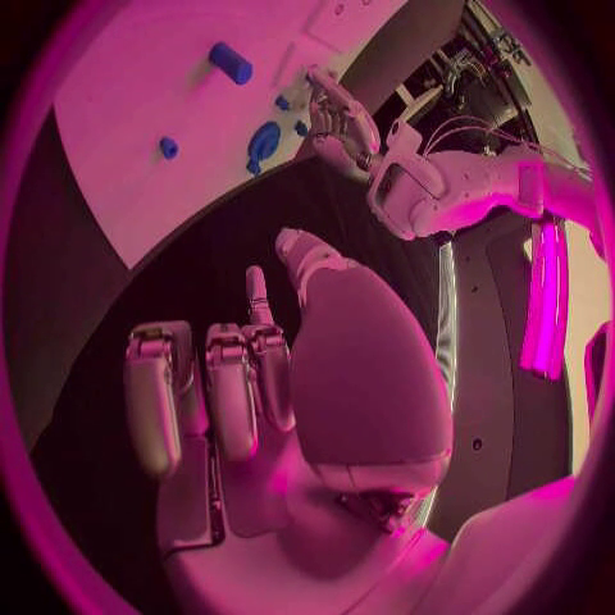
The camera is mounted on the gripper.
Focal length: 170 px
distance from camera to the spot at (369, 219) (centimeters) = 112.1
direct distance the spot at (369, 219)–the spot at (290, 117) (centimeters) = 105.2
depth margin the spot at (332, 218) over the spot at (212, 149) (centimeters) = 75.2
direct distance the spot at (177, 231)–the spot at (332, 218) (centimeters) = 83.8
